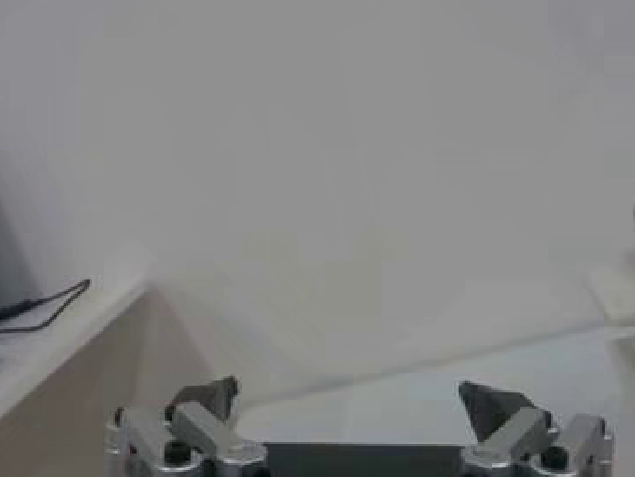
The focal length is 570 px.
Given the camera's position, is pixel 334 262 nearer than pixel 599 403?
No

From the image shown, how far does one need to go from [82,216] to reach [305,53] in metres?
0.339

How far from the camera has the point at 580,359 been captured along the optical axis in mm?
608

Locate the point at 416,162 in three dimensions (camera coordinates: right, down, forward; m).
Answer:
(0.112, -0.085, 0.647)

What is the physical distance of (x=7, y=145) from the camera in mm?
705

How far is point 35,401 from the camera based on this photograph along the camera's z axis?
0.783 meters

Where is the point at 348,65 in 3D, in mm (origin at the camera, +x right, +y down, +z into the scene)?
(35, -190, 632)

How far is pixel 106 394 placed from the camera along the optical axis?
2.524 ft

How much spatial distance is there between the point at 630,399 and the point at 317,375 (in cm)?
44.1

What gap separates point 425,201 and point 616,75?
0.784ft

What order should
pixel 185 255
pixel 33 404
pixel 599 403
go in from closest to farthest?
1. pixel 599 403
2. pixel 185 255
3. pixel 33 404

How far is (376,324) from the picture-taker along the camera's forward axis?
698 millimetres

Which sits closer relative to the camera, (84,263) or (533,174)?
(533,174)

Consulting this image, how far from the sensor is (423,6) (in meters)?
0.607

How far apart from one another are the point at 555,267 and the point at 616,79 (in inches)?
8.37

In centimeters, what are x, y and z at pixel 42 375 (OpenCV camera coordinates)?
(-24.3, 12.1, 50.5)

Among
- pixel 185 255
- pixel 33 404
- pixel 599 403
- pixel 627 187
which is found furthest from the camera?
pixel 33 404

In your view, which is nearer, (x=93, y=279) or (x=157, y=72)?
(x=157, y=72)

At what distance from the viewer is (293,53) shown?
63.7 centimetres

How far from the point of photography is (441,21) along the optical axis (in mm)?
609

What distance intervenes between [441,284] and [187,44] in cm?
40.1

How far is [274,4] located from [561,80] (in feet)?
1.050

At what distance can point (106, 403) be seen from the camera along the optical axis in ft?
2.536
